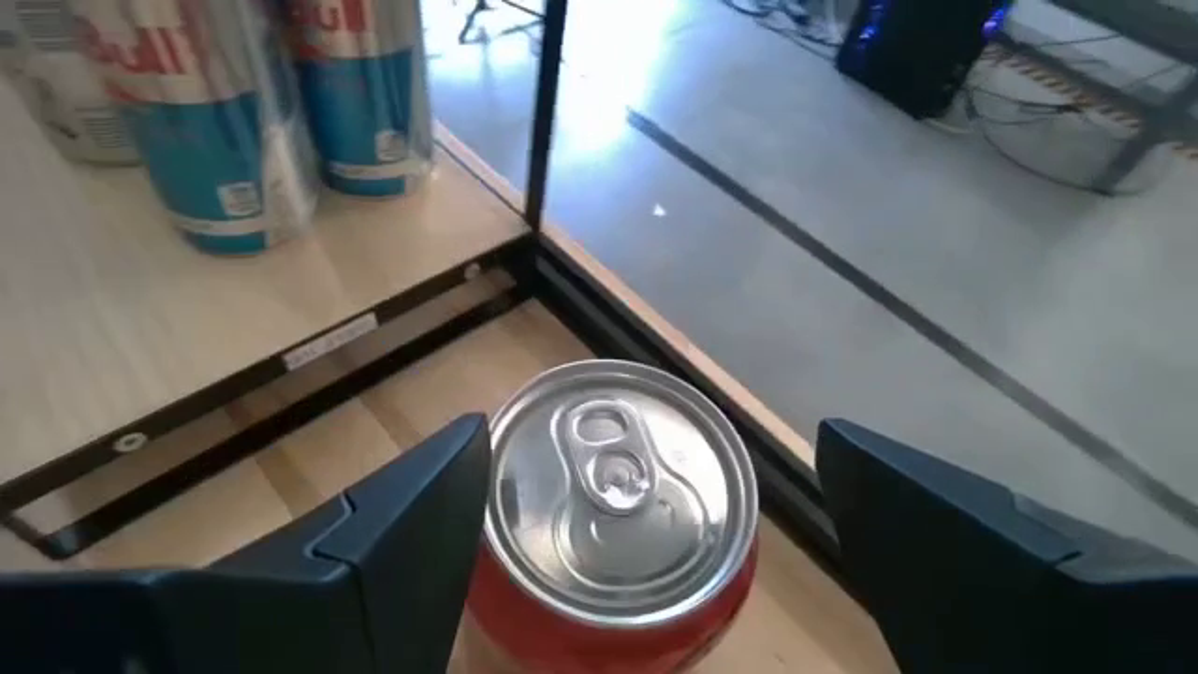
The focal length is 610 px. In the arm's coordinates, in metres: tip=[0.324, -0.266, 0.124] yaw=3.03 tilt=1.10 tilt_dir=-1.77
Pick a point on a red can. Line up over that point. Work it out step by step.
Red can: at (618, 491)
Spot straight below the gripper: (656, 475)
Offset right in the image ≈ -0.008 m
Offset up in the image ≈ -0.004 m
Image right, in the arm's axes = (cos(yaw), sin(yaw)) = (cos(3.03), sin(3.03)) = (-0.994, 0.111)
Image up, in the arm's axes = (-sin(yaw), cos(yaw)) = (-0.111, -0.994)
Move = offset right × image right + offset up × image up = -0.008 × (-0.994, 0.111) + (-0.004) × (-0.111, -0.994) = (0.008, 0.003) m
Goal = tip + move = (0.324, -0.266) + (0.008, 0.003) = (0.332, -0.263) m
Distance to move = √(0.008² + 0.003²) = 0.009 m
Lined up before moving (within 0.02 m)? 0.009 < 0.02, so yes
